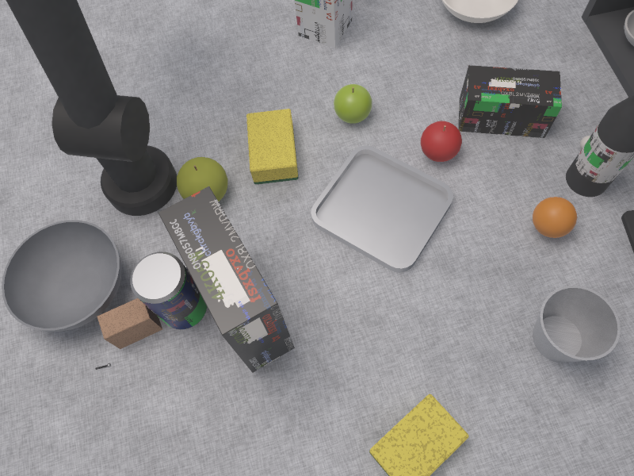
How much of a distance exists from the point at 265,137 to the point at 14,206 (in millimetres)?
402

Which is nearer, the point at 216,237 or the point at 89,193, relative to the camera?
the point at 216,237

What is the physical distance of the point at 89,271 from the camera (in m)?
0.786

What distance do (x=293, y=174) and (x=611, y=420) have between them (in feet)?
1.740

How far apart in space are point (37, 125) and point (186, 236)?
0.487 m

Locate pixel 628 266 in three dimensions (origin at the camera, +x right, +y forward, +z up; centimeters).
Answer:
(42.7, 75.1, -4.0)

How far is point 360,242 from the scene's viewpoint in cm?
78.4

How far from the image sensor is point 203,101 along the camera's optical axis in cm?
91.0

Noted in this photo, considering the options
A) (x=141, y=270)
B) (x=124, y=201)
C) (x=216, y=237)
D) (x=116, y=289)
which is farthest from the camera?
(x=124, y=201)

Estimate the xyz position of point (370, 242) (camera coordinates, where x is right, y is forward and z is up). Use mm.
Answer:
(77, 783, -6)

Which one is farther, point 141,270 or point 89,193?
point 89,193

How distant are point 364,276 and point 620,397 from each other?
35.4 cm

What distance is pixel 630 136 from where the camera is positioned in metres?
0.669

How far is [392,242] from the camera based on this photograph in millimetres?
781

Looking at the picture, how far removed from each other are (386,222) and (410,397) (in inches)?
9.70

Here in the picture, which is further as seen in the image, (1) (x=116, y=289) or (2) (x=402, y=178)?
(2) (x=402, y=178)

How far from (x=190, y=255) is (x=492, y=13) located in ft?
2.312

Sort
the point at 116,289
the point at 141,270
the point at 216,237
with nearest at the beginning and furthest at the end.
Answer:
the point at 216,237, the point at 141,270, the point at 116,289

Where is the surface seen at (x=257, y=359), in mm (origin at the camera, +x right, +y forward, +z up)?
(-74, 678, -151)

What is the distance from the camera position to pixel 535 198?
2.631ft

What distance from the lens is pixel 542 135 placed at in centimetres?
83.8

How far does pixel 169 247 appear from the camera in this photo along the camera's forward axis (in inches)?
31.52

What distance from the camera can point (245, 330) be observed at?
568 mm
